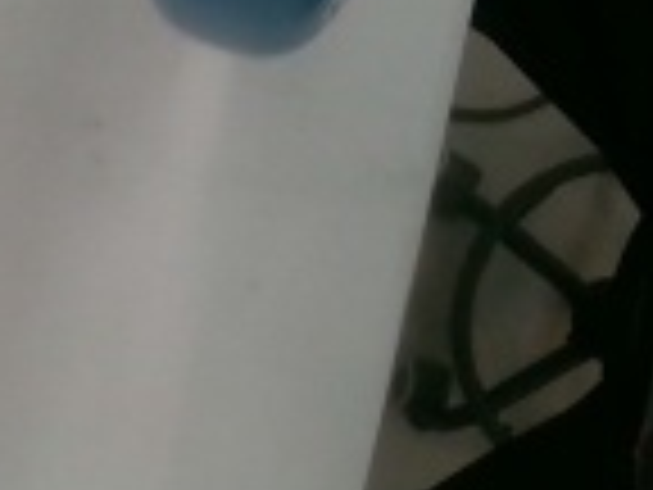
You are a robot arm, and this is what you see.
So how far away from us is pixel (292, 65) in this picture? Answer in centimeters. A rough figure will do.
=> 36 centimeters
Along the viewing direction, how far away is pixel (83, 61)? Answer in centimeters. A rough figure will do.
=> 34 centimeters
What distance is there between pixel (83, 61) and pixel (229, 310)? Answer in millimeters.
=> 102 millimeters
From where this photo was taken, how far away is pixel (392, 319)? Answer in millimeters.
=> 364 millimeters
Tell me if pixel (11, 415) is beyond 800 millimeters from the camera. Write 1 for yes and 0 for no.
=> 0
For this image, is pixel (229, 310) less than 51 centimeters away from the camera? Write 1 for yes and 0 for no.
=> 1
